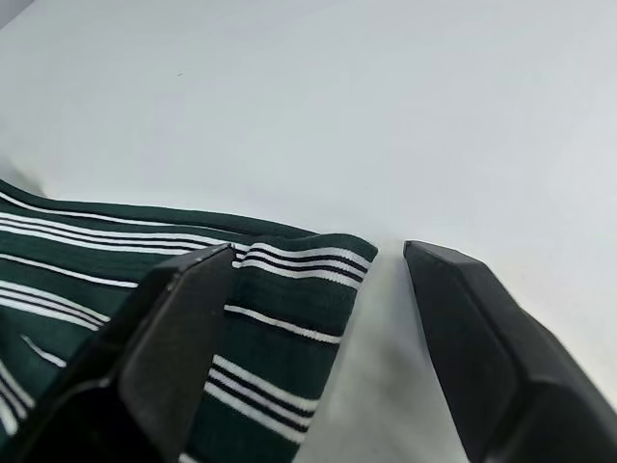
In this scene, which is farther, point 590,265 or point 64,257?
point 64,257

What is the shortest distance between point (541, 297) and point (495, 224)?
2.6cm

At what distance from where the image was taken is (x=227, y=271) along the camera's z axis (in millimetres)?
86

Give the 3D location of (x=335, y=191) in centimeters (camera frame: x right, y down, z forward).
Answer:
(1.0, -2.2, 12.4)

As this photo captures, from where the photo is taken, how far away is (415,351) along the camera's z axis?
0.092m

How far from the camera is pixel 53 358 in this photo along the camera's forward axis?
11.9cm

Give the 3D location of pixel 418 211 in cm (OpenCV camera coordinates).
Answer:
(4.0, -1.2, 10.9)

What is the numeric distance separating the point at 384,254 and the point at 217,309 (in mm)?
60

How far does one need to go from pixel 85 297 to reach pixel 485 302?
154 mm

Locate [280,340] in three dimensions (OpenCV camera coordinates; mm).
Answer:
(-10, 30, 92)

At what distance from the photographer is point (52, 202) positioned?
0.165m

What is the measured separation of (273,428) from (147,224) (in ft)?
0.349

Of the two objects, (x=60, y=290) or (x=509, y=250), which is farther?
(x=60, y=290)

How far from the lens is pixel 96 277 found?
0.134m

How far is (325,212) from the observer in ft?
0.398

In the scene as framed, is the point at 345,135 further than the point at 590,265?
Yes

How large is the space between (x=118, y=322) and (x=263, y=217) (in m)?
0.079

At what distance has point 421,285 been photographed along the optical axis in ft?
0.290

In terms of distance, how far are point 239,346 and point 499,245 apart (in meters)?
0.091

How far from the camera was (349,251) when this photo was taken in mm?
97

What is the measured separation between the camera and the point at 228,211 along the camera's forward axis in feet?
0.460
